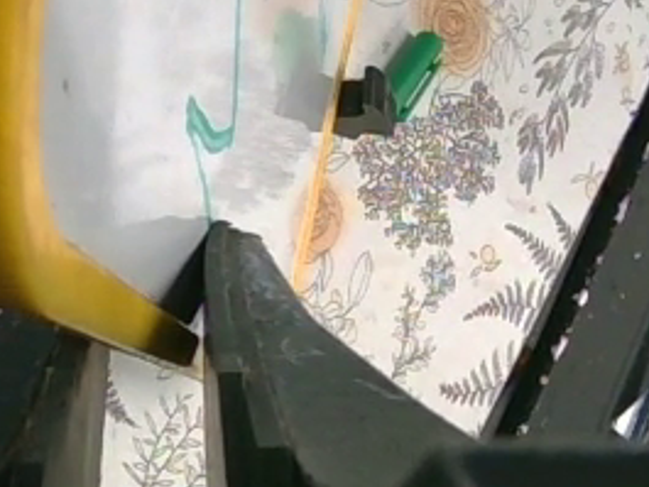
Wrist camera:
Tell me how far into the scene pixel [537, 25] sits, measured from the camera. 17.7 in
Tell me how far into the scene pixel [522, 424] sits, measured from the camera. 17.2 in
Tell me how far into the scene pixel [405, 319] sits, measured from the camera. 15.5 in
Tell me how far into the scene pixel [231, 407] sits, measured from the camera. 3.4 in
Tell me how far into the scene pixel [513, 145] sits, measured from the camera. 17.2 in
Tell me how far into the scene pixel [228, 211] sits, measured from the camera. 5.5 in
